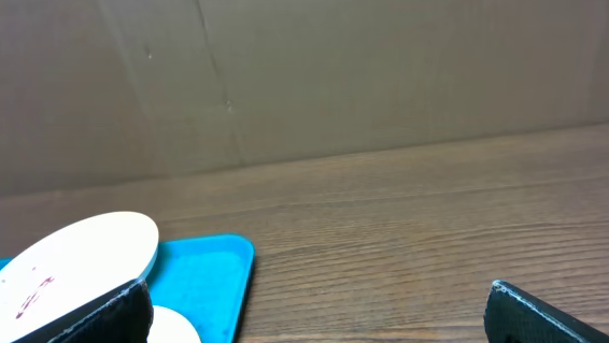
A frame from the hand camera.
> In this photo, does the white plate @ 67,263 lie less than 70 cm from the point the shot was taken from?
Yep.
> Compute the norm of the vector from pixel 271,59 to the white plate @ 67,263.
~39.4 cm.
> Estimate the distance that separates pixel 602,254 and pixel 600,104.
~34.9 cm.
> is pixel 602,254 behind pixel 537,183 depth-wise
Nope.
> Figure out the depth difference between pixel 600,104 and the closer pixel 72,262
~10.4 cm.
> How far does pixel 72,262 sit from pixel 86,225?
~5.1 cm.
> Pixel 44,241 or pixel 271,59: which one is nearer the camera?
Pixel 44,241.
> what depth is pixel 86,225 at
~46.5 cm.
